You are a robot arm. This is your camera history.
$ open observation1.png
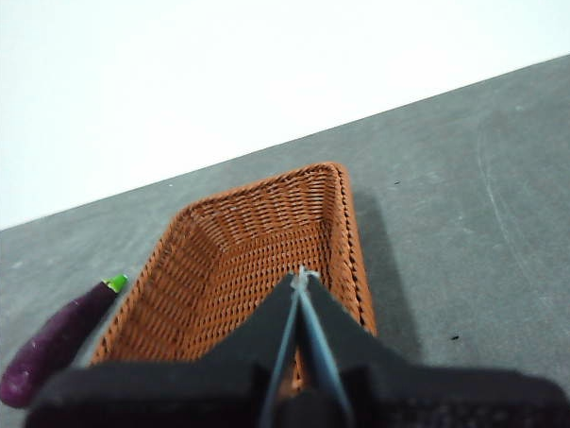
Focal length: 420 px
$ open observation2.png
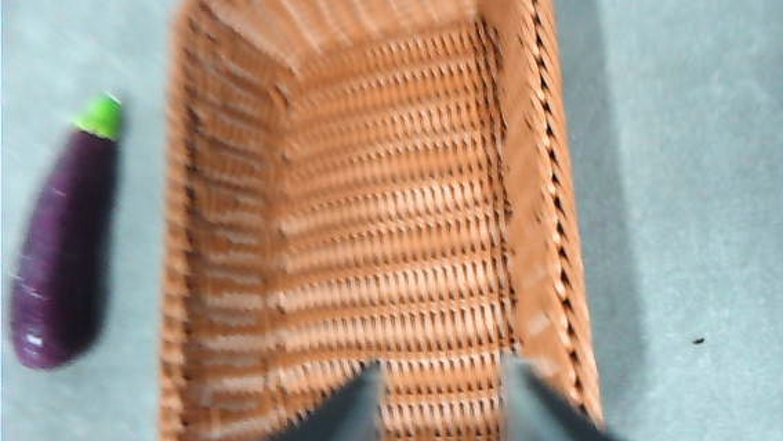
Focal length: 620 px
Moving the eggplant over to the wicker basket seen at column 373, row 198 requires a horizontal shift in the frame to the right.
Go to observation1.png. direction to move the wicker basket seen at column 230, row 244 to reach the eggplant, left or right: left
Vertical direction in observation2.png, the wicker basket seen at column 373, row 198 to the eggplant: down.
